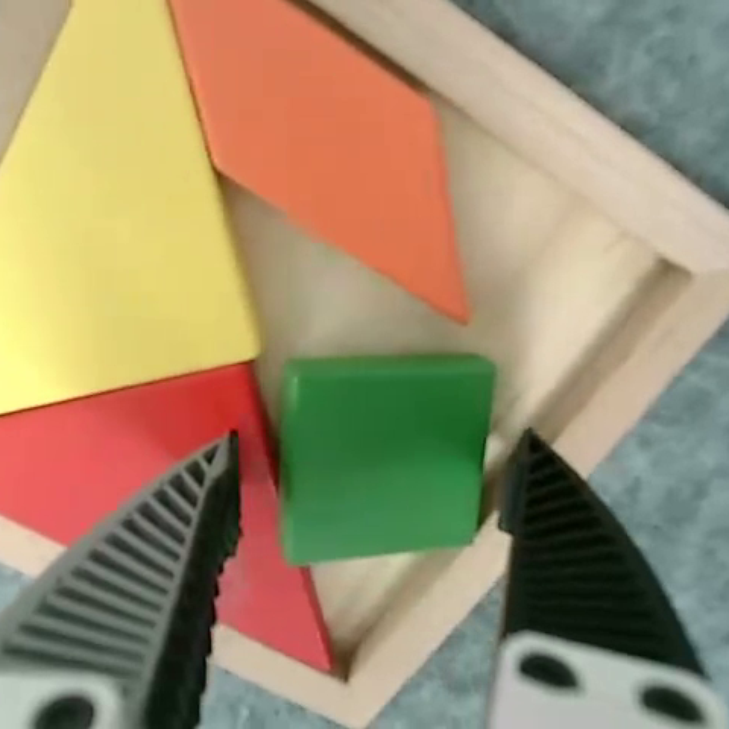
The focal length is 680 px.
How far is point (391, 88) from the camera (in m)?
0.101
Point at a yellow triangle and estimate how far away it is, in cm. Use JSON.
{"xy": [97, 258], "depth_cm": 11.0}
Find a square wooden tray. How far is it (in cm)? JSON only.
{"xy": [614, 198], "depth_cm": 10.8}
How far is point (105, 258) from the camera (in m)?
0.110
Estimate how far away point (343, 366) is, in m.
0.114
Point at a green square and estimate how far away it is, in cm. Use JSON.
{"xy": [385, 453], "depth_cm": 11.8}
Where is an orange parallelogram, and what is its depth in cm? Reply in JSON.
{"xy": [327, 152], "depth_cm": 10.4}
